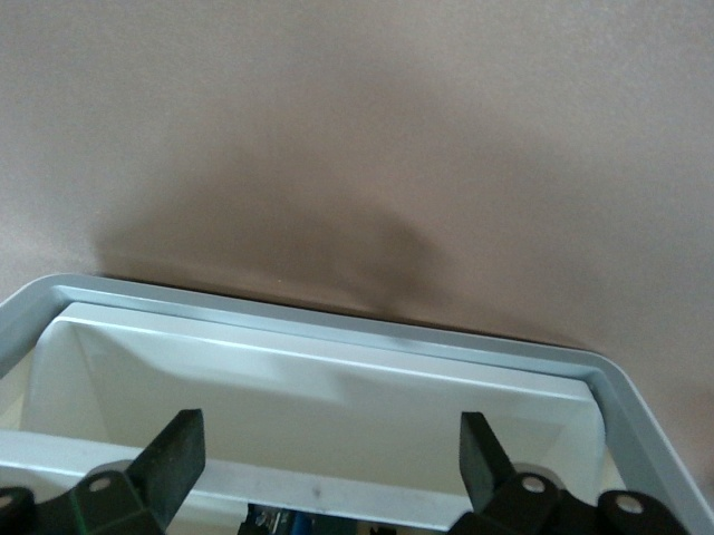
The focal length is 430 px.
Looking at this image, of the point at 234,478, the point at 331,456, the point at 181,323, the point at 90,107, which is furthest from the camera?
the point at 331,456

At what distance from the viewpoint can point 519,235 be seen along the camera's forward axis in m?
0.180

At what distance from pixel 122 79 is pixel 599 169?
18.4 cm

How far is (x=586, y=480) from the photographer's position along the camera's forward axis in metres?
0.191

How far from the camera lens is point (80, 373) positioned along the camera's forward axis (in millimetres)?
212

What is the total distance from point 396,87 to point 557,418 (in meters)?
0.162

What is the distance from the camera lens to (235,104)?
0.163 meters

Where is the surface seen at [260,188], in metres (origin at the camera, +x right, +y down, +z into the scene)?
(-0.042, -0.035, 0.181)

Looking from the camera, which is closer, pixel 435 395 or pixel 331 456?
pixel 435 395

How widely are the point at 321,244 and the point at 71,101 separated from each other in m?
0.114

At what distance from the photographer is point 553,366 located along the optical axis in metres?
0.201

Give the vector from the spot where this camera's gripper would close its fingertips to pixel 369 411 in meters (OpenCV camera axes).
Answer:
(0.015, 0.005, 0.044)

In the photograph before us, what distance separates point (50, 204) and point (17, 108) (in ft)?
0.140

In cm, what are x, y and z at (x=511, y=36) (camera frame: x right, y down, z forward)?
(5.0, -7.8, 14.1)

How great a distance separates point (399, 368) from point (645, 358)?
0.122 metres

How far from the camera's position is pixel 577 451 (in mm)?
199

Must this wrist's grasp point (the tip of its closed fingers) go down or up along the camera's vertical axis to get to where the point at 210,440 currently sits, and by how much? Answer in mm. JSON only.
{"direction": "down", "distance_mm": 29}

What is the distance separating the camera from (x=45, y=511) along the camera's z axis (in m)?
0.101

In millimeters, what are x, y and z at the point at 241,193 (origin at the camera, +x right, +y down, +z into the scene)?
(-51, -34, 183)

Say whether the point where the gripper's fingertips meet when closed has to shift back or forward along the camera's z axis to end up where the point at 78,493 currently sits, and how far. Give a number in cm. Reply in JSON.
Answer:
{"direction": "back", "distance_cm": 6.4}

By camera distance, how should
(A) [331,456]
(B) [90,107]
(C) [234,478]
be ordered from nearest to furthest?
(C) [234,478] → (B) [90,107] → (A) [331,456]

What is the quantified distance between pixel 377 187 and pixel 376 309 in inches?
2.46

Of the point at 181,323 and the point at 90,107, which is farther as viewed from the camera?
the point at 181,323

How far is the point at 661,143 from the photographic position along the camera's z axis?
154 millimetres

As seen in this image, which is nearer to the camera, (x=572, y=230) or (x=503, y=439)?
(x=572, y=230)

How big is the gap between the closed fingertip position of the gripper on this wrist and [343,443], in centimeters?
6.5

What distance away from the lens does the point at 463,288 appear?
197 millimetres
